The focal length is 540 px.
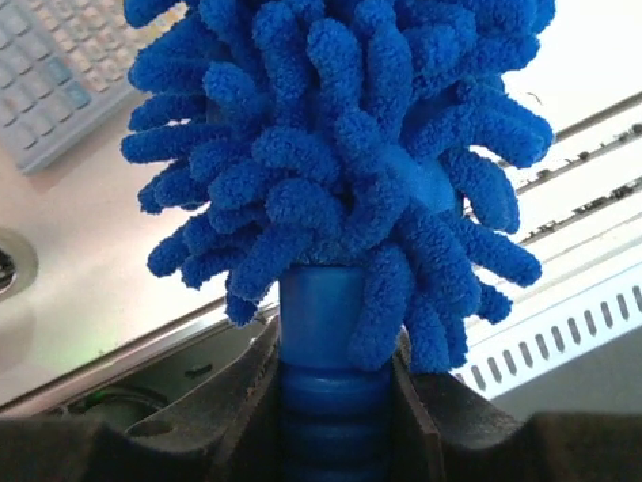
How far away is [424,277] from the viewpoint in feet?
0.337

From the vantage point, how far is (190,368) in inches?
11.55

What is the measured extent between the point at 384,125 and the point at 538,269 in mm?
43

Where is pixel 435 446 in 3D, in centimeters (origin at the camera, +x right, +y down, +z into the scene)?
(1.4, 2.6, 6.5)

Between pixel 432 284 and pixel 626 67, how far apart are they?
0.855 feet

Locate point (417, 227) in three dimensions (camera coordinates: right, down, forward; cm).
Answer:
(1.8, -0.2, 10.0)

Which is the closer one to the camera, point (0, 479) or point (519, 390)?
point (0, 479)

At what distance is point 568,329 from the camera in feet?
1.039

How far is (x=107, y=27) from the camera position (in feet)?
0.819

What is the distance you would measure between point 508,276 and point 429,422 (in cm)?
4.3

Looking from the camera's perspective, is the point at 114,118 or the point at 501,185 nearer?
the point at 501,185

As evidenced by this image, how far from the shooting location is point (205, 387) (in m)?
0.094

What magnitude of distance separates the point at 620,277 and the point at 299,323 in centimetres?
27.8

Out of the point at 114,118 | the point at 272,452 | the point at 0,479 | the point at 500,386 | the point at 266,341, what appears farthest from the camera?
the point at 500,386

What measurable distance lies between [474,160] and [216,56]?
5.7 centimetres

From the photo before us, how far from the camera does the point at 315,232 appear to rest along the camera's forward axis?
0.102 metres

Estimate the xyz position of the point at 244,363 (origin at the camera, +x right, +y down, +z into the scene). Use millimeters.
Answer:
(-15, 25, 107)

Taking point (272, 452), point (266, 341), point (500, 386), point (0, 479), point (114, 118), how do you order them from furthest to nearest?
point (500, 386) > point (114, 118) > point (266, 341) > point (272, 452) > point (0, 479)

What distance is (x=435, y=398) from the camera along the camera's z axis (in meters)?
0.087

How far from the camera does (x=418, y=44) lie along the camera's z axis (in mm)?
95

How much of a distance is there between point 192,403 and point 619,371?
324 millimetres

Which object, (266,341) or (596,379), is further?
(596,379)

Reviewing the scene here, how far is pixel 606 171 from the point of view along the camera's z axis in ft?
0.984
